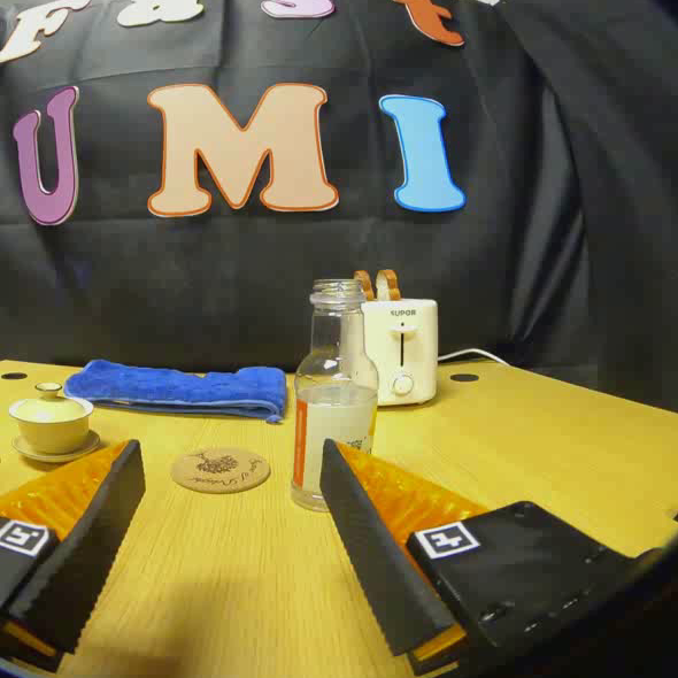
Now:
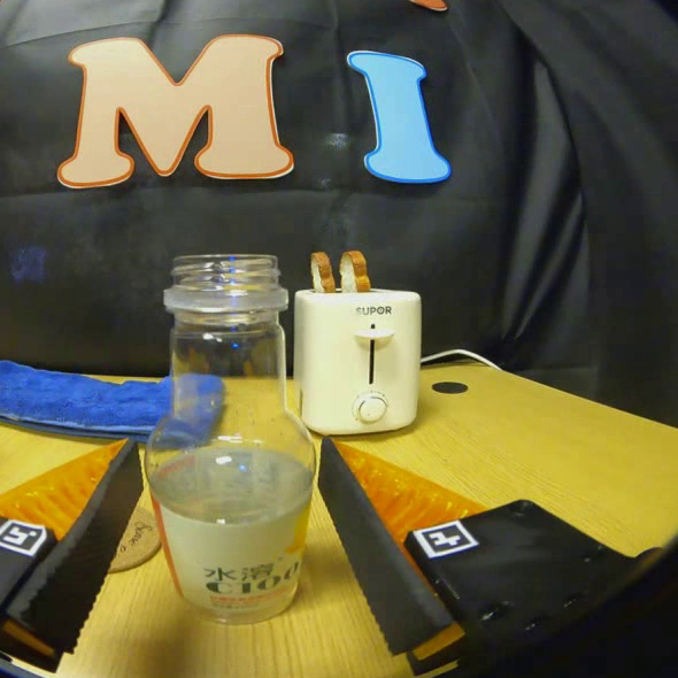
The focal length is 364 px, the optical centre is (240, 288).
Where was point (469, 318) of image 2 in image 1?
[481, 324]
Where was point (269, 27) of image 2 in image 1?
[314, 74]
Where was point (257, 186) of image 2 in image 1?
[309, 217]
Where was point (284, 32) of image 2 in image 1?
[326, 79]
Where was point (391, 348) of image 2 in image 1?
[416, 340]
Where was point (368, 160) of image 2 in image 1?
[397, 193]
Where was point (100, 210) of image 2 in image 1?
[181, 235]
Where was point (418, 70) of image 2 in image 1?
[439, 110]
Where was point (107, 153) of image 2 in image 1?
[189, 188]
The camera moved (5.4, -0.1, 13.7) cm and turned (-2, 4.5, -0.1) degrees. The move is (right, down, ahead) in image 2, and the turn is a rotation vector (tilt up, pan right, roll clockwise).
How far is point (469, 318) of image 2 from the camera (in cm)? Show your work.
Match in image 1: (481, 324)
Lens distortion: too large to triangulate
Depth: about 55.2 cm
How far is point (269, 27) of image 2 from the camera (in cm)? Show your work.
Match in image 1: (314, 74)
Lens distortion: too large to triangulate
Depth: about 50.6 cm
